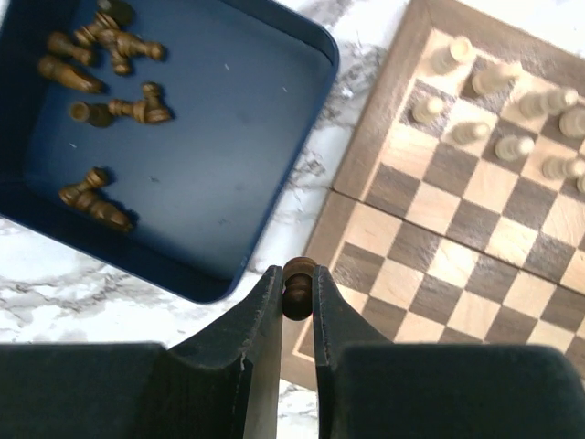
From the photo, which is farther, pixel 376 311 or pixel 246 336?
pixel 376 311

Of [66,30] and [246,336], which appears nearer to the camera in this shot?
[246,336]

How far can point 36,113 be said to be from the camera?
0.962ft

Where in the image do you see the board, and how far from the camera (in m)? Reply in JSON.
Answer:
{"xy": [494, 275], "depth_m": 0.271}

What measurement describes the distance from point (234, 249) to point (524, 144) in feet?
0.686

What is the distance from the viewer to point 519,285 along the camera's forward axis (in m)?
0.271

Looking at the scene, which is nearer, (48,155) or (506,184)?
(506,184)

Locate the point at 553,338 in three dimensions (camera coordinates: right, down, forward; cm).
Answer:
(19.2, 8.8, 27.5)

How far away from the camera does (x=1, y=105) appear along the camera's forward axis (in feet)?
0.850

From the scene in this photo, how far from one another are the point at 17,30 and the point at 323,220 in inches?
8.56

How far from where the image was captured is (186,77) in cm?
28.7

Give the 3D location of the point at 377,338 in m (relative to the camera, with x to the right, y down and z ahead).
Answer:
(0.017, 0.024, 0.079)

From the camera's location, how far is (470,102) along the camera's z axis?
10.05 inches

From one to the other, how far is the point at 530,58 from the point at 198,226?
0.258m

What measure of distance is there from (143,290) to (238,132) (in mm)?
143

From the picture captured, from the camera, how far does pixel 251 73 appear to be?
0.284 metres

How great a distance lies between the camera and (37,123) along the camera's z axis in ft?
0.975

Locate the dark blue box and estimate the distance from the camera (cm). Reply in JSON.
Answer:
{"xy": [202, 137], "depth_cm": 29.3}

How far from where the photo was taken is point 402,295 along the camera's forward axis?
27.7 cm
